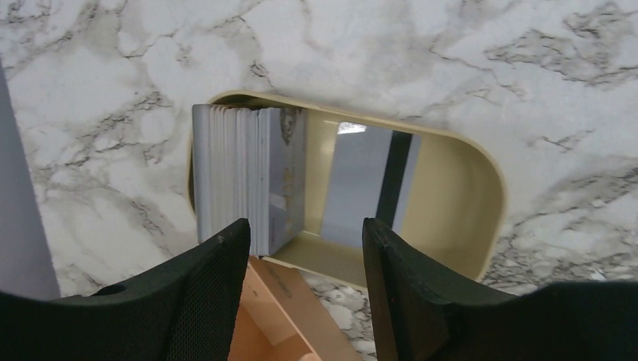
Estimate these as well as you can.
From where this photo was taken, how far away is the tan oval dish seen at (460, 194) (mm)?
219 mm.

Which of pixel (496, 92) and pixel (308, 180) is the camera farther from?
Pixel (308, 180).

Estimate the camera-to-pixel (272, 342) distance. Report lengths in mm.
282 mm.

